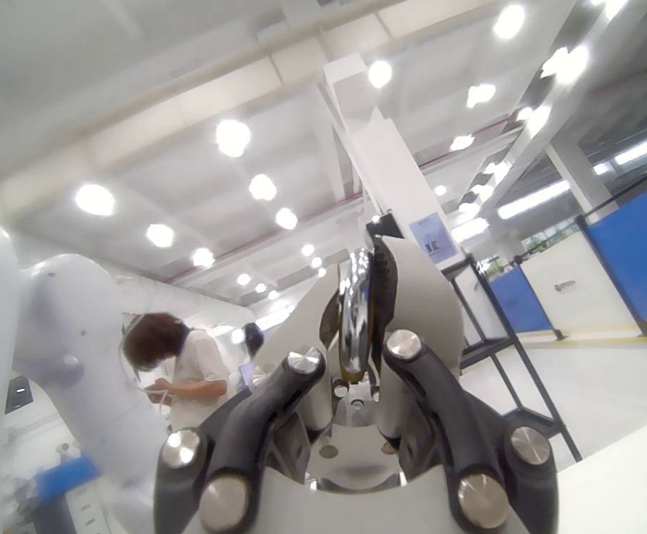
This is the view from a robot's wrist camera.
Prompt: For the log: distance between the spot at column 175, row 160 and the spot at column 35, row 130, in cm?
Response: I get 147.1 cm.

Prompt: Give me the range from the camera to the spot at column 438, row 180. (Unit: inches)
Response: It's about 262.4 in away.

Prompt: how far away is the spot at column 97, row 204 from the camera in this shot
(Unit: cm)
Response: 470.3 cm or so.

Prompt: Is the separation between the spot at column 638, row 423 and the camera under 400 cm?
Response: yep

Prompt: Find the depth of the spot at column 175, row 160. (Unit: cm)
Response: Depth: 465.5 cm.

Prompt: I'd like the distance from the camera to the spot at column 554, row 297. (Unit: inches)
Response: The spot at column 554, row 297 sits about 131.1 in away.

